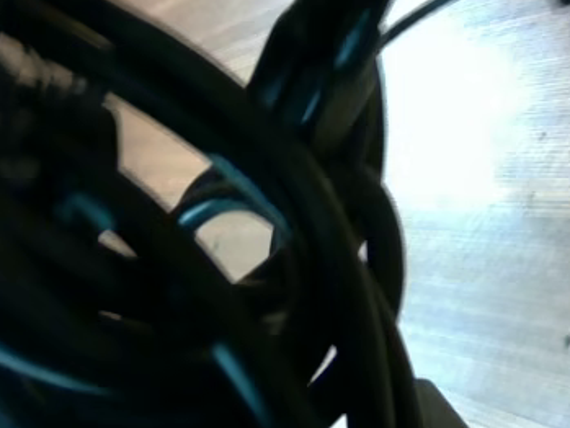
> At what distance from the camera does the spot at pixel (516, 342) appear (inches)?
The spot at pixel (516, 342) sits about 11.8 inches away.
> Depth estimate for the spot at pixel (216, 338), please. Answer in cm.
Somewhere near 7.1 centimeters.
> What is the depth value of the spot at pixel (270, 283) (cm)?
Depth: 8.2 centimeters.
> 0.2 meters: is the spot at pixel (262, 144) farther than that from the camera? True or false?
False
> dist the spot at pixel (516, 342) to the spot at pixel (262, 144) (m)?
The distance is about 0.278 meters.
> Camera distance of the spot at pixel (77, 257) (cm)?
Roughly 6.7 centimeters.
